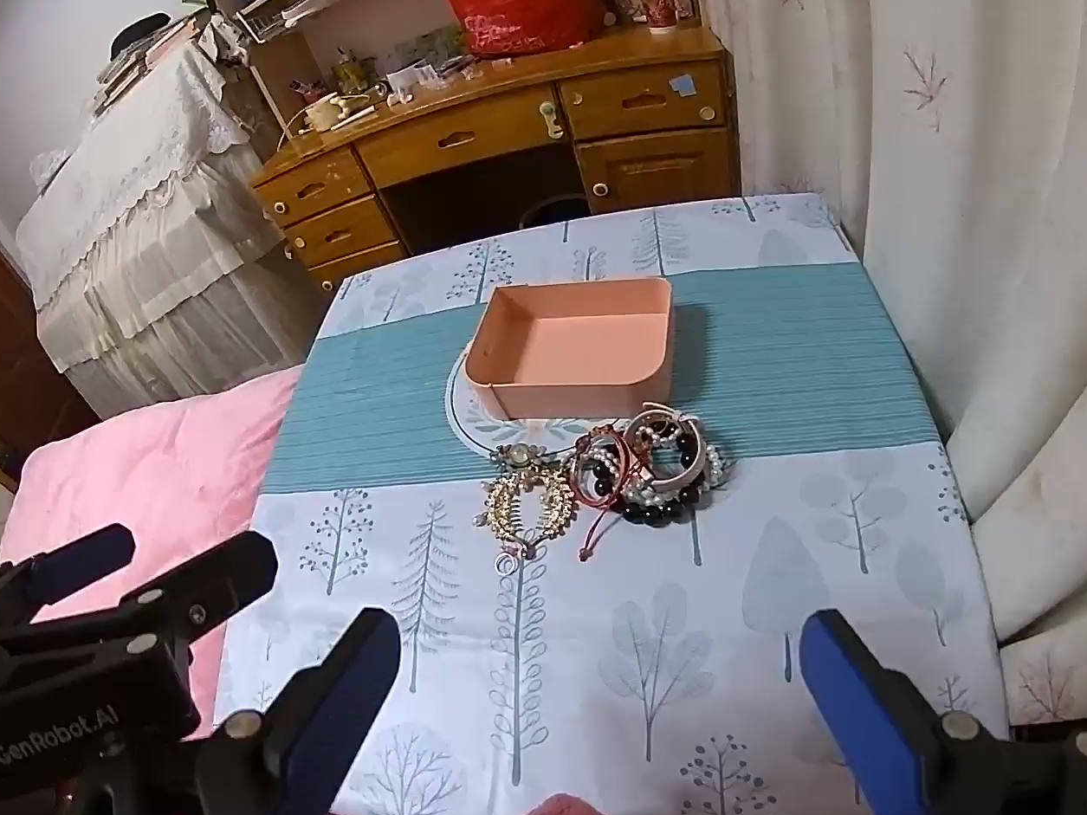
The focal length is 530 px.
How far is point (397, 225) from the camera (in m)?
1.193
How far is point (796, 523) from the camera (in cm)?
36.5
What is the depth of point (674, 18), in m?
0.882
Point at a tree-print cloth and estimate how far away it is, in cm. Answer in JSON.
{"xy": [638, 683], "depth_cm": 33.0}
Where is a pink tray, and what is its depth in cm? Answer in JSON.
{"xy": [552, 351], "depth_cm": 50.0}
